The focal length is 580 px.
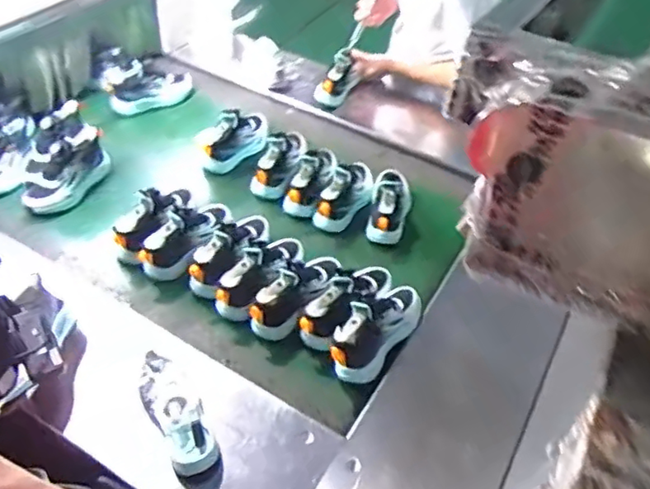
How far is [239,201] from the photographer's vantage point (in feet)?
4.475

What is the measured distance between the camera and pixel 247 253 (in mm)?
1108

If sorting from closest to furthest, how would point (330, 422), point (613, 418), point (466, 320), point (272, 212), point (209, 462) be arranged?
1. point (613, 418)
2. point (209, 462)
3. point (330, 422)
4. point (466, 320)
5. point (272, 212)

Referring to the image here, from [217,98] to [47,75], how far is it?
44.5 centimetres

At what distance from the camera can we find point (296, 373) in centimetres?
105.4

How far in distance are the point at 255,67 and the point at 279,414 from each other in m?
1.317

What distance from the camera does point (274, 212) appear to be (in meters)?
1.349

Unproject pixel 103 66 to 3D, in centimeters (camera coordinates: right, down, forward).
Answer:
(-60.8, -48.8, 158.9)

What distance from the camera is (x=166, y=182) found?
1377 mm

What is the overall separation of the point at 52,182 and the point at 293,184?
54.2 centimetres

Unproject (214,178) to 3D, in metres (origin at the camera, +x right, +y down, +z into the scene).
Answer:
(-0.266, -0.160, 1.397)

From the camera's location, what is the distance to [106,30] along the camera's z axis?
4.975ft

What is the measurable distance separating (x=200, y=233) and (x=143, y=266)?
5.25 inches

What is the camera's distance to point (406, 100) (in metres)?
1.826

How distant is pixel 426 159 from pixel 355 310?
67.4 centimetres

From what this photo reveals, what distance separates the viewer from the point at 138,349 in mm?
1086

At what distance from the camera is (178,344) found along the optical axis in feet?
3.578

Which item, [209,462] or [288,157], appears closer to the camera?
[209,462]

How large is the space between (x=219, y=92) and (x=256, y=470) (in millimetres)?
1139

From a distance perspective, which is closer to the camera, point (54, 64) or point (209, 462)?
point (209, 462)

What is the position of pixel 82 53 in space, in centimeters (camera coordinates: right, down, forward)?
(-62.8, -49.4, 149.6)

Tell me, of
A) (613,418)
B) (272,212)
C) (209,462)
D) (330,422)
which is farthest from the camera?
(272,212)

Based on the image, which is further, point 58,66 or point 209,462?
point 58,66
